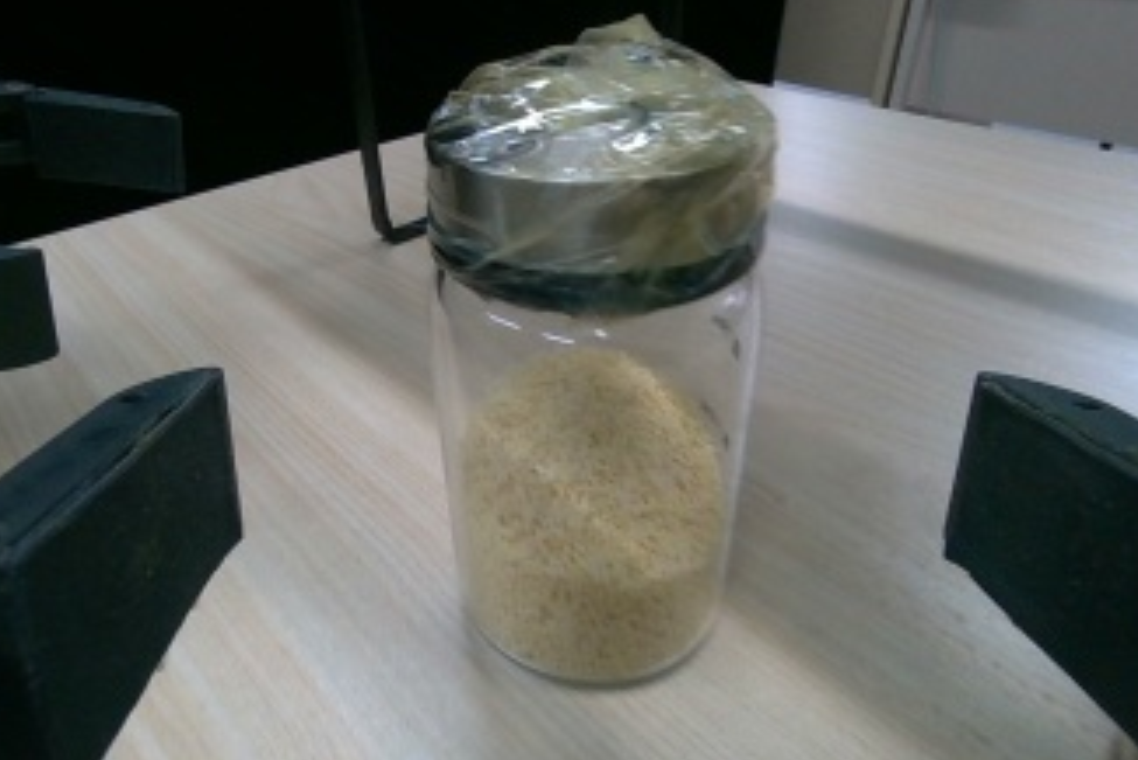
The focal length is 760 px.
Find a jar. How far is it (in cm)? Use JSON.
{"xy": [597, 141], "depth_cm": 10.4}
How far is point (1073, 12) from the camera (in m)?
1.327
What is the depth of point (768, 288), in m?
0.295
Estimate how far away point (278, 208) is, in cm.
37.8
